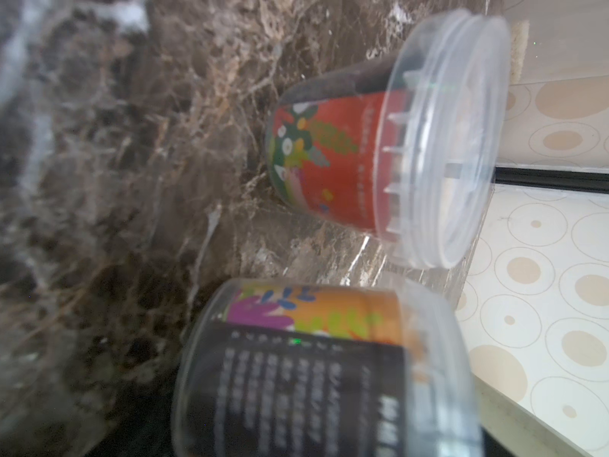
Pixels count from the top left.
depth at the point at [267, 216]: 10.9 cm
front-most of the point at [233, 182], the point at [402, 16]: The point at [233, 182]
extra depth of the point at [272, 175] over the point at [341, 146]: 3.1 cm
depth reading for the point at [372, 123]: 6.4 cm
